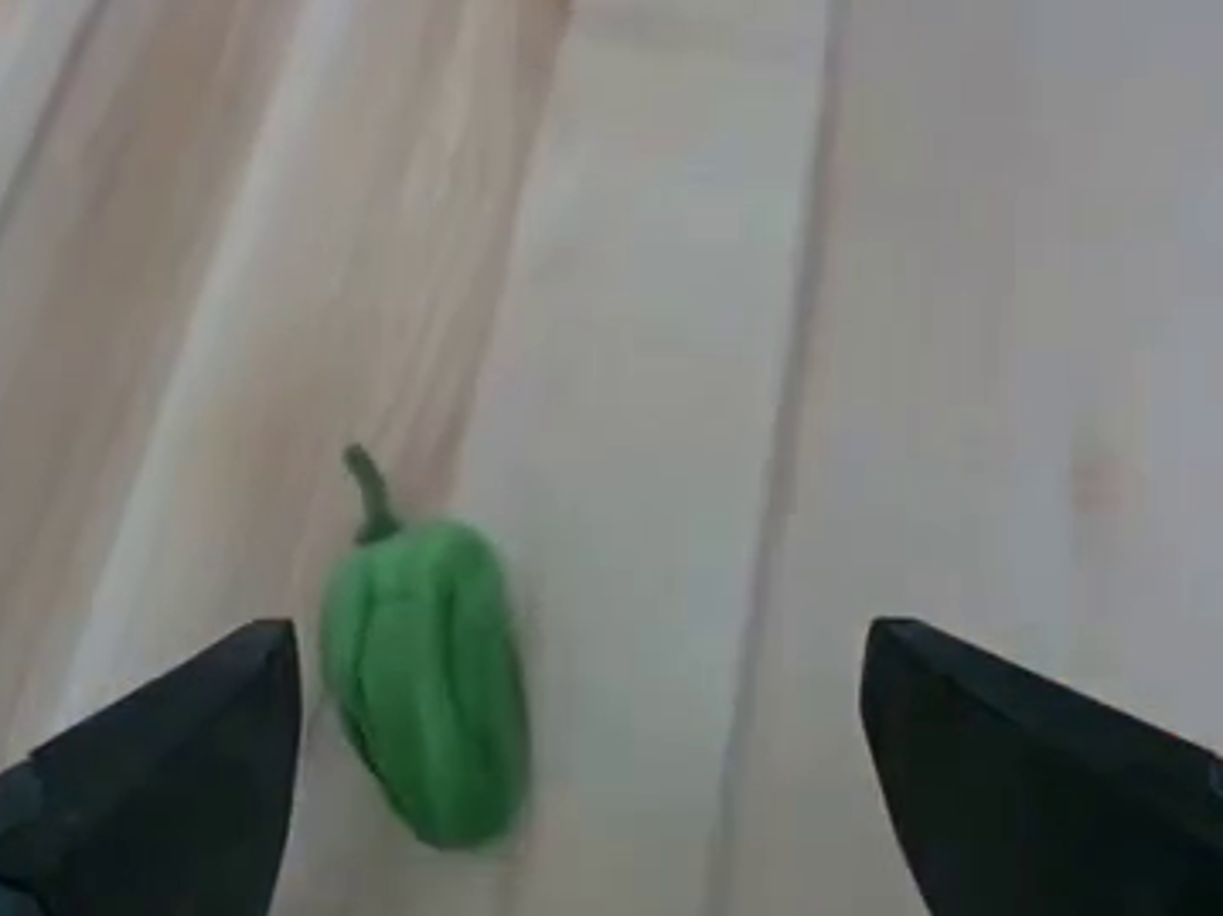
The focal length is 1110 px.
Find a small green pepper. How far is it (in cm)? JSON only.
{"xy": [420, 665], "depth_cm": 13.0}
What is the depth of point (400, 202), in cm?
17.2
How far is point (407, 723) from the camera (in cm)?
12.9
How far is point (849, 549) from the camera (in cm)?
15.4
